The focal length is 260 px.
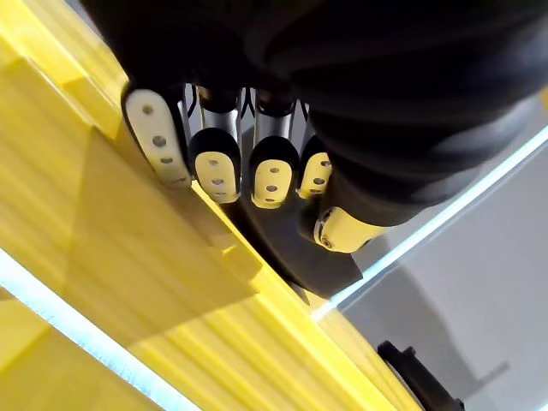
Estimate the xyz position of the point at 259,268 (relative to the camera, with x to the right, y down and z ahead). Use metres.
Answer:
(-0.010, 0.026, 0.121)

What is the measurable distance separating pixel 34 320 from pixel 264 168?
10.0cm

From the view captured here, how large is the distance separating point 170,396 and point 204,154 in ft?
0.319

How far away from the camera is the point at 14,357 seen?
8.8cm

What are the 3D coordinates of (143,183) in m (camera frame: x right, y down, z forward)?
(-0.041, -0.009, 0.078)

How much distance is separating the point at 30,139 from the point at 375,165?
0.083 metres

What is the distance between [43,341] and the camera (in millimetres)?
91

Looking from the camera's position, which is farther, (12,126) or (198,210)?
(198,210)

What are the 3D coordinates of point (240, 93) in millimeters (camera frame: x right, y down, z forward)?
(-15, -45, 98)

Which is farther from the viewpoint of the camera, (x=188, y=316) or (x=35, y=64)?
(x=188, y=316)

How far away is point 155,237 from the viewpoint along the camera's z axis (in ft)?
0.259

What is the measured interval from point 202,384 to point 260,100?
0.116 meters

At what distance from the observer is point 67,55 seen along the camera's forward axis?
0.256 ft

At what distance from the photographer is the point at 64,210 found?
6.7 cm

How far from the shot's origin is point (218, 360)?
0.365ft

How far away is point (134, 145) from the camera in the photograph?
0.084 metres

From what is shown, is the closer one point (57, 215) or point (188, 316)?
point (57, 215)

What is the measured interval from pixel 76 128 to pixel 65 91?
0.037 feet

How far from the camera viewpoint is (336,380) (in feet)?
0.420

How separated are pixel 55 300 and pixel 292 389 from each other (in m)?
0.104

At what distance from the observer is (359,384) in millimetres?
138
